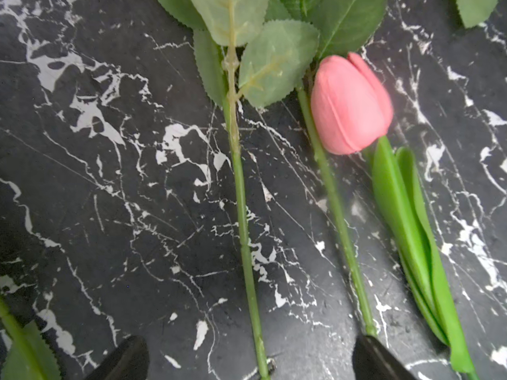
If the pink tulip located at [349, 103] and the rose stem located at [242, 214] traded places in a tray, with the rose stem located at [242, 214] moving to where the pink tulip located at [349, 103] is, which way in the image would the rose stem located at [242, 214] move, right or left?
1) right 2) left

1

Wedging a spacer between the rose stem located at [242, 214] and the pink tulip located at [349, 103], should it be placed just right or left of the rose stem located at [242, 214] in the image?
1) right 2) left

1

